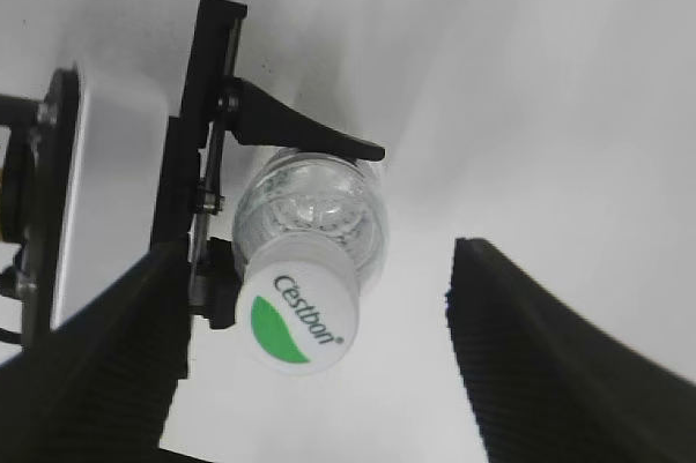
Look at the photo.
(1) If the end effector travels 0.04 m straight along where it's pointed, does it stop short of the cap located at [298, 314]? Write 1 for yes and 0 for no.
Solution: 0
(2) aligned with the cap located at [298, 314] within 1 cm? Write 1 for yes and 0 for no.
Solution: 0
